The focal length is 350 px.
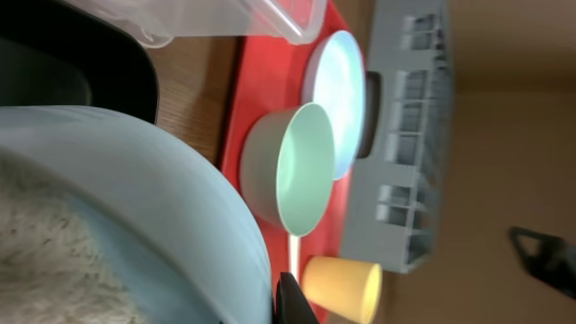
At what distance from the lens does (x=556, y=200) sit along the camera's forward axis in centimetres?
90.9

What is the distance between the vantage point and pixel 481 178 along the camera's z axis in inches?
38.61

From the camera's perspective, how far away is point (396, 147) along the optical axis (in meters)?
0.551

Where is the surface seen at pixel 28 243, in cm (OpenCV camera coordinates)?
(-6.4, 2.0, 8.1)

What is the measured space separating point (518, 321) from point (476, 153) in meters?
0.457

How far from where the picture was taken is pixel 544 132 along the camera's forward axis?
93.2cm

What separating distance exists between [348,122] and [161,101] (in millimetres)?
340

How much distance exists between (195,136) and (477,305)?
3.336ft

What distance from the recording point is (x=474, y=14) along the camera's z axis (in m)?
0.675

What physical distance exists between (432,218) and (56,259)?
957mm

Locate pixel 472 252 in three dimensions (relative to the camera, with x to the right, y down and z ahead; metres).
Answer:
(0.516, 0.253, 0.977)

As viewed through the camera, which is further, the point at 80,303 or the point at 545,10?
the point at 545,10

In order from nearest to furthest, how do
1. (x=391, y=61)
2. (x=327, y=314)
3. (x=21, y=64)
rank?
(x=21, y=64), (x=327, y=314), (x=391, y=61)

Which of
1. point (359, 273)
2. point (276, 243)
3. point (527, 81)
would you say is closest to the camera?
point (276, 243)

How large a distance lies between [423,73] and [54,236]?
1.847ft

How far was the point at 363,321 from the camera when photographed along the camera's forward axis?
39.4 centimetres

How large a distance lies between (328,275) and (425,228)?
20.92 inches

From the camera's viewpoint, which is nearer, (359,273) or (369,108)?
(359,273)

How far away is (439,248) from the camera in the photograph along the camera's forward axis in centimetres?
101.1

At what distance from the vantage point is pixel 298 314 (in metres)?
0.068

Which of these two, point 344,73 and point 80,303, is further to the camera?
point 344,73

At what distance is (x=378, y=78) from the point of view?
0.579 m

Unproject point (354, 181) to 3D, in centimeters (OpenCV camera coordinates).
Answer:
(10.8, 3.1, 56.5)
